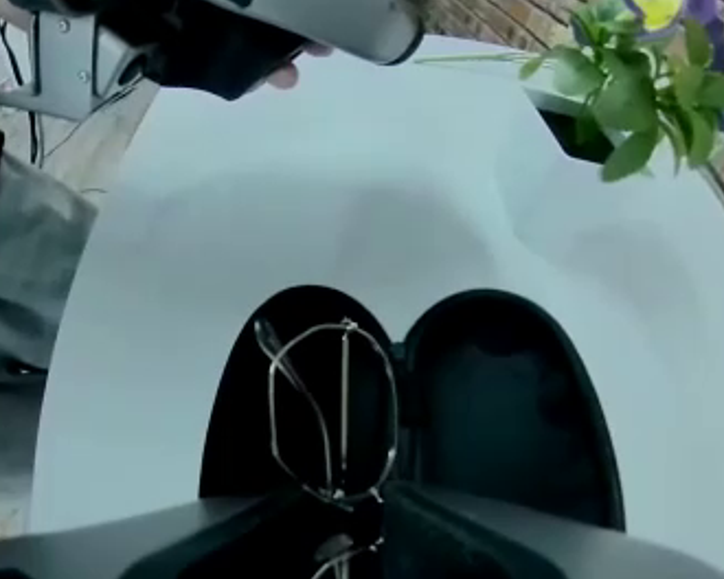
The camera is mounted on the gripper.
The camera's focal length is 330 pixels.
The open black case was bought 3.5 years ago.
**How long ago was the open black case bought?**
3.5 years ago

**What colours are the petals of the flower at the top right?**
Yellow and purple

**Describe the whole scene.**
An open black case lies on a white table, with a pair of thin wire-framed glasses at its left half and the dark gripper reaching in from the bottom edge. A plant with green leaves and a yellow and purple flower is at the top right, and grey and black equipment with part of a hand is at the top left. Grey fabric shows at the left edge, and wooden flooring is visible beyond the table.

**Let me know the depth of point (106, 299). Report lengths in cm.**
15.8 centimetres.

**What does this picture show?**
It shows a gripper's view of wire-framed glasses and an open black case on a white table, with a flowering plant nearby.

**How far is the white table @ (205, 233) from me, looking through this camera, in cm?**
18.1 centimetres.

**How distant is the white table @ (205, 233) from point (525, 196), in cm?**
21.0 centimetres.

